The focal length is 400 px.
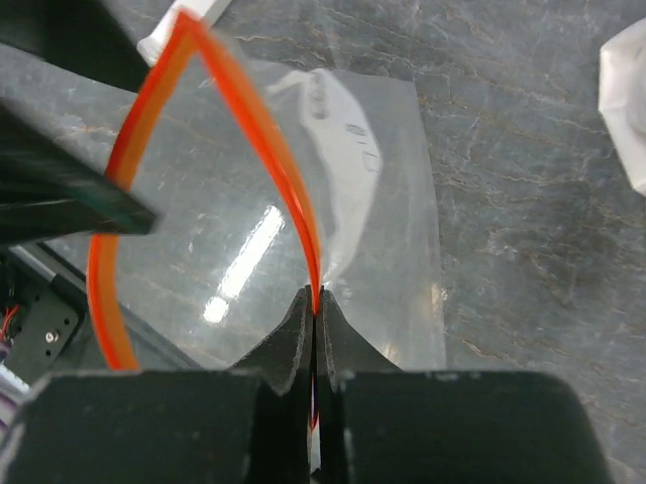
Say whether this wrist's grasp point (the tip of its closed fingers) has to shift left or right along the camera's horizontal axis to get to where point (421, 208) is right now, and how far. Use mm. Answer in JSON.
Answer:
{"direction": "right", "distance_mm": 86}

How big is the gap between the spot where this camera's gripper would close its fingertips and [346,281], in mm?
196

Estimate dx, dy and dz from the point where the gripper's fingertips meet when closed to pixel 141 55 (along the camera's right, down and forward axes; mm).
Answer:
(-87, -114, 45)

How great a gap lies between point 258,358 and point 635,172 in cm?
33.7

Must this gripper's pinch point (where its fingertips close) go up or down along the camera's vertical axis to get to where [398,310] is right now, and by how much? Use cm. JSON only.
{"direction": "down", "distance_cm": 3.7}

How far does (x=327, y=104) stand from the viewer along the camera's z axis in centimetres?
33.8

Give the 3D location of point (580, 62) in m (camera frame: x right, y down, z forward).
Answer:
(0.203, -0.141, 0.305)

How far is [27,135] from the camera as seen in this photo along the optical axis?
113 millimetres

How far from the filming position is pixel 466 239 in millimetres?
327

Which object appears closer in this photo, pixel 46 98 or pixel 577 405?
pixel 577 405

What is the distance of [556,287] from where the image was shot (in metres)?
0.317

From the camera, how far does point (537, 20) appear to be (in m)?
0.308

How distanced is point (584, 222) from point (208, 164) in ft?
1.057

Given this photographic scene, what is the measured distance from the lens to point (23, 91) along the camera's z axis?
15.35 inches

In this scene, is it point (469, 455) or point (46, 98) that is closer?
point (469, 455)

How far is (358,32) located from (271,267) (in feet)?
0.709

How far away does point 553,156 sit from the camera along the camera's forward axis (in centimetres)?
31.2

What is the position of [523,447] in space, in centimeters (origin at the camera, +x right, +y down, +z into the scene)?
(1.6, 1.6, 3.0)

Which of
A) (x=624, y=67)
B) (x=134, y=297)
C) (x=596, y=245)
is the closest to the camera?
(x=624, y=67)

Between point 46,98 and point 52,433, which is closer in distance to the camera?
point 52,433

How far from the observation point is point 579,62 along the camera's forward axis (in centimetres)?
30.5

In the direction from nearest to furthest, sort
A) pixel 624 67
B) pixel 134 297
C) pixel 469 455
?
pixel 469 455 < pixel 624 67 < pixel 134 297

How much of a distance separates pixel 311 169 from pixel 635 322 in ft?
0.946

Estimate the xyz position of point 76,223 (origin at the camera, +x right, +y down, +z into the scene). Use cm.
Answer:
(-9.4, -0.8, 15.1)

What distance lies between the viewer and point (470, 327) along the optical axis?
33.1 centimetres

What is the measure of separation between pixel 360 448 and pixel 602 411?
1.259 feet

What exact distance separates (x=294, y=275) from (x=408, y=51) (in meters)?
0.213
